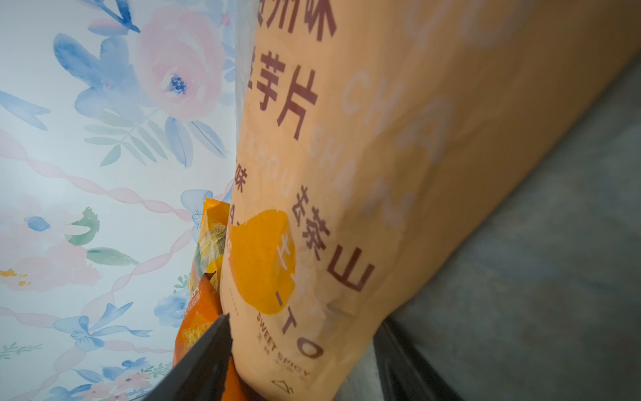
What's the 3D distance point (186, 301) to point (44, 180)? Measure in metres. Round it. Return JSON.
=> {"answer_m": 0.40}
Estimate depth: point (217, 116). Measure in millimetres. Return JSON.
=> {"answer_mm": 400}
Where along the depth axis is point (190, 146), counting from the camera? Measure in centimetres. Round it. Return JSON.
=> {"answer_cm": 41}
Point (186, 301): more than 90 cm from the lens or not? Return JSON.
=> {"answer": false}
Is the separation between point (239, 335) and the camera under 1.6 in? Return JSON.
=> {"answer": false}
